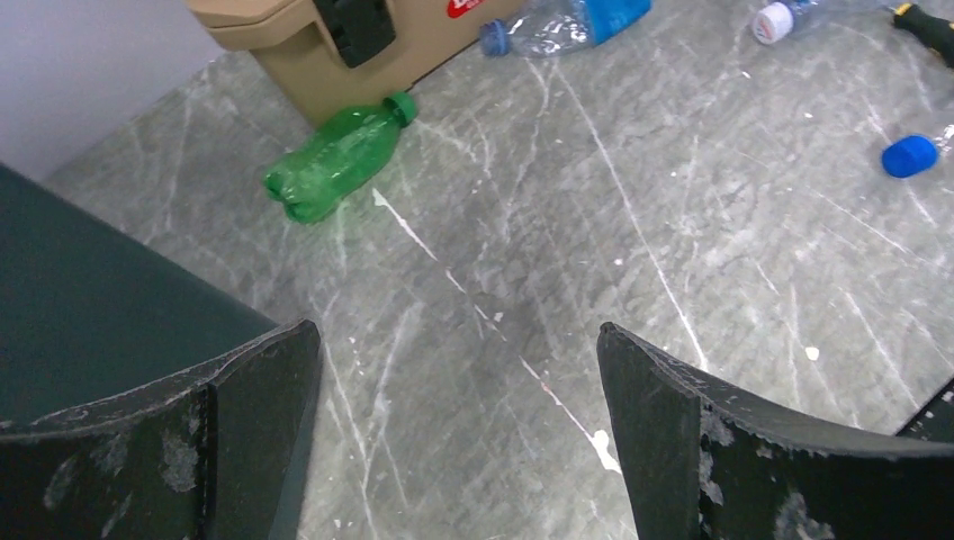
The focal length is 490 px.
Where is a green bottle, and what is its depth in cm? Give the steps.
Pixel: (345, 152)
Endpoints: (322, 125), (368, 179)
Span in pixels = √((368 − 322)² + (179 − 125)²) = 71 px
Actual span ≈ 6.2 cm
Depth = focal length × actual span / span in pixels = 490 × 6.2 / 71 = 42.8 cm
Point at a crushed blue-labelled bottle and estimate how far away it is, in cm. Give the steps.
Pixel: (558, 27)
Endpoints: (482, 28), (626, 28)
Span in pixels = 626 − 482 = 144 px
Actual span ≈ 14.3 cm
Depth = focal length × actual span / span in pixels = 490 × 14.3 / 144 = 48.7 cm
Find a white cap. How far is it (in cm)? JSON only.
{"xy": [773, 23], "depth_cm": 43.6}
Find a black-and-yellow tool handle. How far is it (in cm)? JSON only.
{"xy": [928, 27], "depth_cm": 42.9}
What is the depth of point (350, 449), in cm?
39.2
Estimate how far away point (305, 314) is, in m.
0.436
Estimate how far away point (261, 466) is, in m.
0.111
